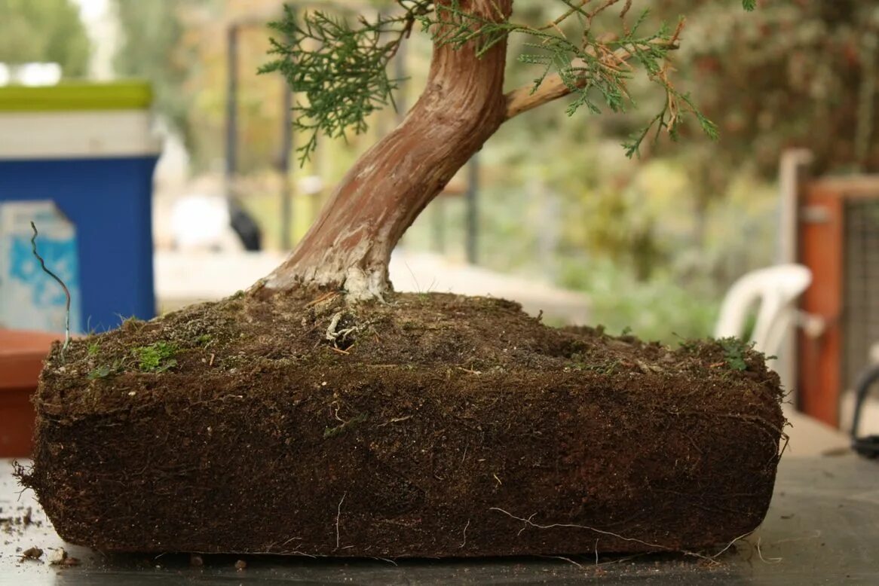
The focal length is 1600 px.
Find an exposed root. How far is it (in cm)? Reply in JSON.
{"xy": [575, 526], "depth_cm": 77.0}
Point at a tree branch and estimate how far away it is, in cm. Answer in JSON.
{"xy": [560, 88], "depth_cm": 85.1}
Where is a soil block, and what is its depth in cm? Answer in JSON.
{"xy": [402, 434], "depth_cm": 75.2}
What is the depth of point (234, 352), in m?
0.768
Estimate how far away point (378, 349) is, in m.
0.773
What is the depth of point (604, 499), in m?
0.765
